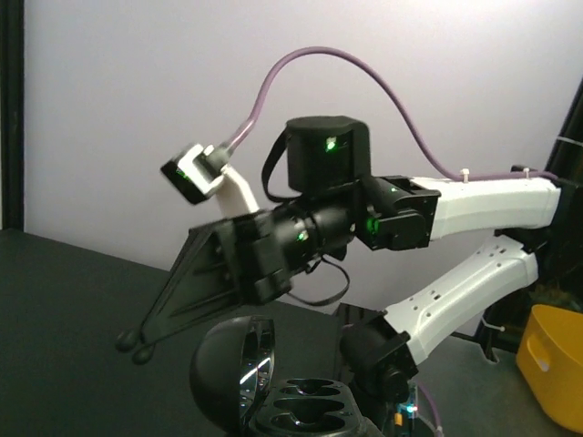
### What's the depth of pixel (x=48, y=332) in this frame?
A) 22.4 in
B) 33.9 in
A

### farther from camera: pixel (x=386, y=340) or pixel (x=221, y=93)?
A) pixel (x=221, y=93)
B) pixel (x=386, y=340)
A

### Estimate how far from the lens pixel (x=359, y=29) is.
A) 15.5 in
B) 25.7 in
B

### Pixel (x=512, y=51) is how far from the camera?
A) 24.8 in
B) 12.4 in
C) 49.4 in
A

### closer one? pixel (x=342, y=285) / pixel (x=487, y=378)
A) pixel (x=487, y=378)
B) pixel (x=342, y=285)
A

